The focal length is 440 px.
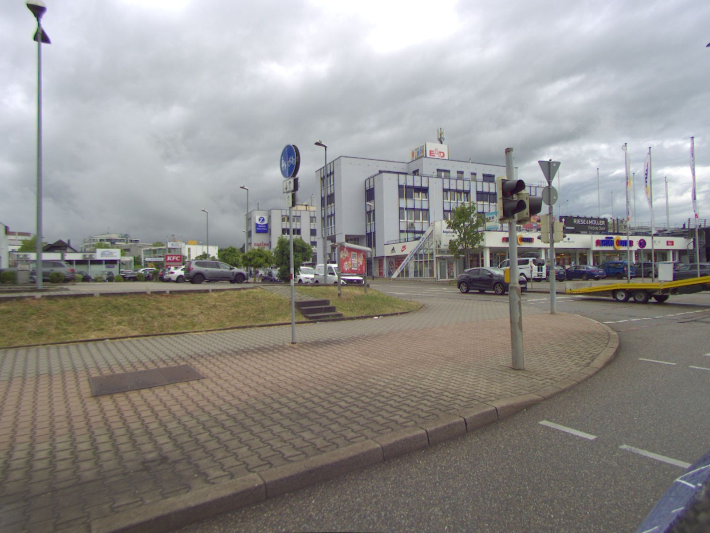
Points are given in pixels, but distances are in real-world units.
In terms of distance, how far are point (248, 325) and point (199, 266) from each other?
21.5 metres

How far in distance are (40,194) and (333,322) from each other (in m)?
9.04

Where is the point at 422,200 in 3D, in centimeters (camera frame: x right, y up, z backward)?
(931, 894, -6172)

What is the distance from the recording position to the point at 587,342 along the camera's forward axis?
795 centimetres

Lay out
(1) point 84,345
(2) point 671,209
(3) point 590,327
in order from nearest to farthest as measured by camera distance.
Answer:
(1) point 84,345, (3) point 590,327, (2) point 671,209

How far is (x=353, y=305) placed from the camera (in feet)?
41.2

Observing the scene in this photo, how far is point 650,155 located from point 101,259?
6466 centimetres

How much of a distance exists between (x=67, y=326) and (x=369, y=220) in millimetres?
56145

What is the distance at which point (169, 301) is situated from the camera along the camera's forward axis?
10159 mm

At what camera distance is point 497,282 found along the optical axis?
24.7 metres

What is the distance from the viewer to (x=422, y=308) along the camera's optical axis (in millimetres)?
14241

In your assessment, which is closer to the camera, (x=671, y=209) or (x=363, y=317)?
(x=363, y=317)

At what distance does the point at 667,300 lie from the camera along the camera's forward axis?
18327 mm

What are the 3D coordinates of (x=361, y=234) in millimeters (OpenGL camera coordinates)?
(888, 4527, -64855)

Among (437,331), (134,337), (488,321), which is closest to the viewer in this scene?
(134,337)

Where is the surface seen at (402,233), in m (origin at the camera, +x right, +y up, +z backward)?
(6.43, 4.33, -60.25)

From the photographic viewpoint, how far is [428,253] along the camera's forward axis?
1769 inches

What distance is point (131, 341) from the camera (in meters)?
7.88

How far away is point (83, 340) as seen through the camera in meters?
7.92

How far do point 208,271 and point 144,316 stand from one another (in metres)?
21.4

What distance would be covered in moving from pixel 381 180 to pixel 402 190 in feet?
10.8

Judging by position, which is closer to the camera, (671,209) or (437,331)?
(437,331)

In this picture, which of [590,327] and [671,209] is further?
[671,209]
